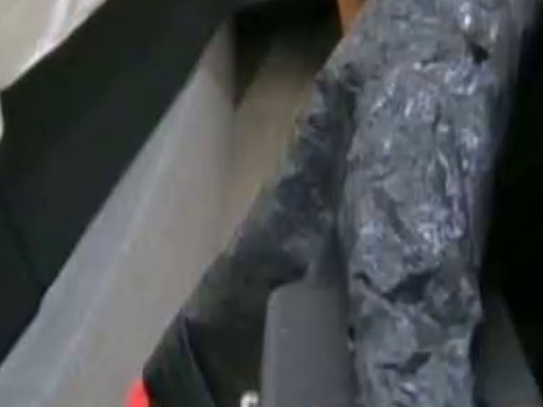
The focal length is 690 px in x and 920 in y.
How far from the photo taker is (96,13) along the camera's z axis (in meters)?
0.61

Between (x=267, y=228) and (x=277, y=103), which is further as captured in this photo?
(x=277, y=103)

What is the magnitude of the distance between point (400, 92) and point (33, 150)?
453mm

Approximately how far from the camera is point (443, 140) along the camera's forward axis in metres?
0.11

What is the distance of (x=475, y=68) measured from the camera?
11.4 centimetres

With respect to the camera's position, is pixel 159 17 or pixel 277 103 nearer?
pixel 159 17

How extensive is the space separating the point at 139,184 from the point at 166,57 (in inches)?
5.34

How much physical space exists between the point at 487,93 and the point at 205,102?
0.77m

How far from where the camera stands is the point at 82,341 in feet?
1.68

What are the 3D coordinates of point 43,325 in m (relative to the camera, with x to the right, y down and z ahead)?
(-0.166, 0.068, 0.509)

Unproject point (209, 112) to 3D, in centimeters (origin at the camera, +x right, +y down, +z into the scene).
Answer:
(-7.5, -8.4, 87.7)

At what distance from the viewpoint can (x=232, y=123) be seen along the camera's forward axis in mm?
1119

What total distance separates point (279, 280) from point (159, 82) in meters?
0.59

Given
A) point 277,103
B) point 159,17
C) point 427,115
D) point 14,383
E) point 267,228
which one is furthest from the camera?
point 277,103

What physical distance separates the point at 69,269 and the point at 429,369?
49.2cm

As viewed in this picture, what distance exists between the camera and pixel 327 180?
13.9 cm

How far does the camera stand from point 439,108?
0.11m

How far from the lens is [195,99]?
820 mm

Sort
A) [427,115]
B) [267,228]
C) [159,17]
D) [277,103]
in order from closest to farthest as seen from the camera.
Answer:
1. [427,115]
2. [267,228]
3. [159,17]
4. [277,103]

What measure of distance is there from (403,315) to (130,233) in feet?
1.72

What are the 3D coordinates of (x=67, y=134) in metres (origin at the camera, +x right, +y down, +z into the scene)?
(-0.162, -0.040, 0.566)

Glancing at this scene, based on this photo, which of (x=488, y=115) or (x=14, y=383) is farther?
(x=14, y=383)

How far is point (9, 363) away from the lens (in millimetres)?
479
